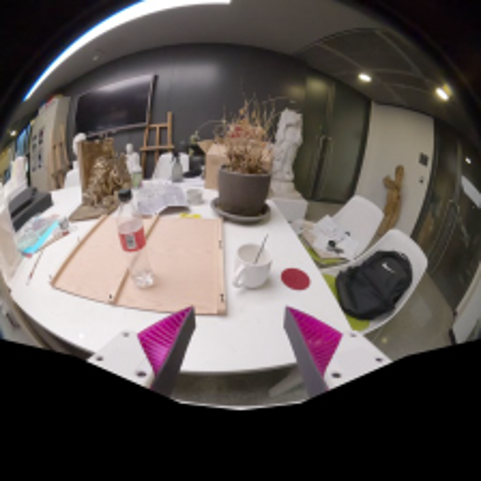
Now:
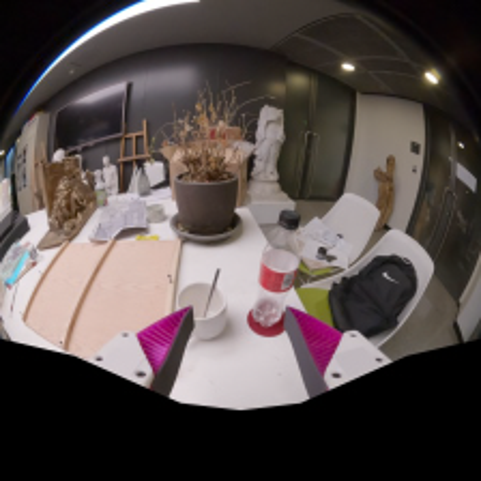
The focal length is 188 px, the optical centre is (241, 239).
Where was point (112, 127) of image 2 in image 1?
[137, 117]
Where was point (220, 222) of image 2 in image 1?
[255, 207]
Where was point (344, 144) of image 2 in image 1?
[357, 151]
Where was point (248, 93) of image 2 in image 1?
[269, 95]
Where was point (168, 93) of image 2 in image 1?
[194, 89]
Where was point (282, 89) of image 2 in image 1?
[301, 93]
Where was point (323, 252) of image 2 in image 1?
[332, 244]
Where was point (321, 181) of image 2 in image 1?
[332, 184]
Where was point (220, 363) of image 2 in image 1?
[263, 306]
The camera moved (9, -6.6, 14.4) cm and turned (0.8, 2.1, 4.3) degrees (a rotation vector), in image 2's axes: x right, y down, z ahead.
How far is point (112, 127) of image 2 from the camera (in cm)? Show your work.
In image 1: (137, 117)
Lens distortion: too large to triangulate
Estimated depth ≈ 171.8 cm
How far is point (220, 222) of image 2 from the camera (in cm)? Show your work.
In image 1: (255, 207)
Lens distortion: small
With the camera's turn undone = (255, 207) rotated by (-0.8, -2.1, -4.3) degrees = (246, 209)
Shift in x = 246 - 220 = 26 px
Pixels from centre = 246 - 241 = 5 px
Depth = (focal length * move right - pixels from centre * move ahead) / shift = (188 * 9 - 5 * 14.4) / 26 = (1692 - 72) / 26 = 1620 / 26 = 62.3 cm
